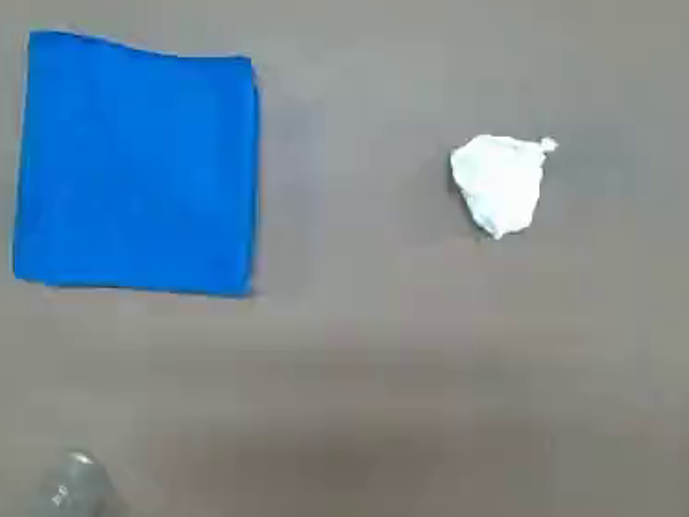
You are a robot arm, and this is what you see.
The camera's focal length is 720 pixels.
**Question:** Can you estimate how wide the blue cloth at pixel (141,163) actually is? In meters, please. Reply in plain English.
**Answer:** The true width of the blue cloth at pixel (141,163) is 0.182 meters.

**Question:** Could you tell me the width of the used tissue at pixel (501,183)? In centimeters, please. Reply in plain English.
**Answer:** Width-wise, the used tissue at pixel (501,183) comes in at 6.7 centimeters.

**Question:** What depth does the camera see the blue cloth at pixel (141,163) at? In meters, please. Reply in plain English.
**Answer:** The depth of the blue cloth at pixel (141,163) is 0.547 meters.

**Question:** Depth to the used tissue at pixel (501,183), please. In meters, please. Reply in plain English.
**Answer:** The used tissue at pixel (501,183) lies at roughly 0.549 meters from the camera.

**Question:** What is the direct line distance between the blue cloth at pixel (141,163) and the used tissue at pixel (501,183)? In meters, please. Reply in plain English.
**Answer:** The straight-line distance between the blue cloth at pixel (141,163) and the used tissue at pixel (501,183) is 0.277 meters.

